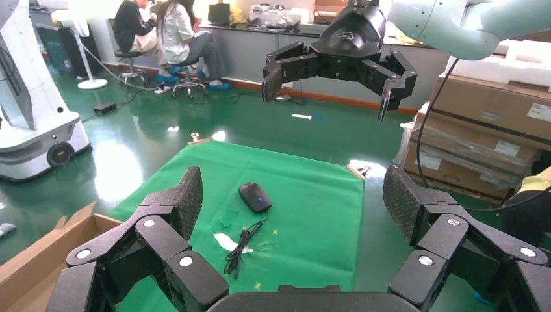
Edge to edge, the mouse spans 6.3 centimeters.
